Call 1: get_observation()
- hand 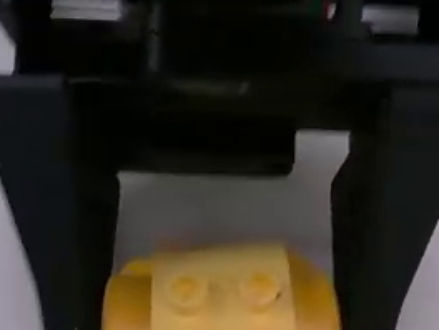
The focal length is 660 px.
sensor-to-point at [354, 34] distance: 138 millimetres
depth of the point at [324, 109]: 145 millimetres
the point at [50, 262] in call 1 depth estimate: 134 millimetres
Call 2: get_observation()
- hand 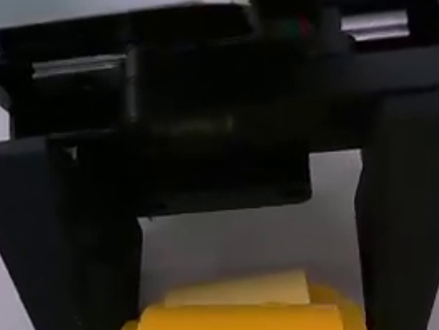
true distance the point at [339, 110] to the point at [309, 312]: 41 millimetres
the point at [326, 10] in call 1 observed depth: 141 millimetres
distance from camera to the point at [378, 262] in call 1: 134 millimetres
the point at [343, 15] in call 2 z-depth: 134 millimetres
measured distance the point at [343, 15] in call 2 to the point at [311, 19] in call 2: 7 millimetres
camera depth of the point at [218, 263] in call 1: 148 millimetres
